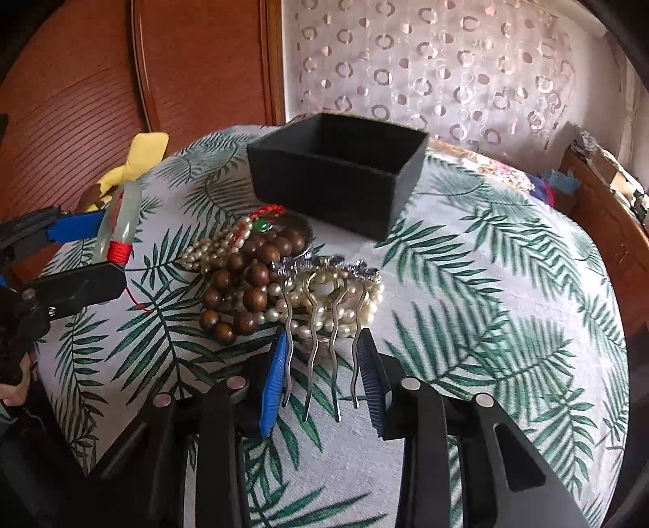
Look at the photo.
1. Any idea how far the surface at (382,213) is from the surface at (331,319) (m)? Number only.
0.079
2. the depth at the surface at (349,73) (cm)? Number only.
153.6
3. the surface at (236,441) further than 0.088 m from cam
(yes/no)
No.
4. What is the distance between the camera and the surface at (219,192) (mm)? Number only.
239
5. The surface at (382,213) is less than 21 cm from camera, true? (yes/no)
Yes.
